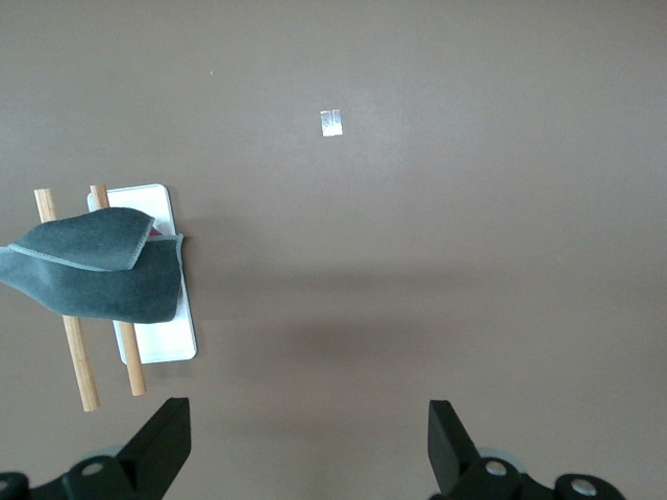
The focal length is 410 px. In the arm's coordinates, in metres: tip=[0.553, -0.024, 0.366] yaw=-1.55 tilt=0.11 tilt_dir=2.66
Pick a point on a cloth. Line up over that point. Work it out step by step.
Cloth: pixel (99, 276)
Where the gripper would land: (344, 249)
Offset right in the picture ≈ -0.254 m
Offset up in the picture ≈ -0.004 m
Picture right, in the arm's axes = (cos(yaw), sin(yaw)) = (cos(-1.55), sin(-1.55)) = (0.021, -1.000)
Picture up, in the arm's axes = (-sin(yaw), cos(yaw)) = (1.000, 0.021)
Move = offset right * picture right + offset up * picture up = -0.254 * (0.021, -1.000) + (-0.004) * (1.000, 0.021) = (-0.009, 0.254) m
Goal = tip + move = (0.553, -0.024) + (-0.009, 0.254) = (0.544, 0.230) m
Distance to move = sqrt((-0.009)^2 + 0.254^2) = 0.254 m
Lined up to begin with (within 0.02 m)? 0.254 >= 0.02, so no
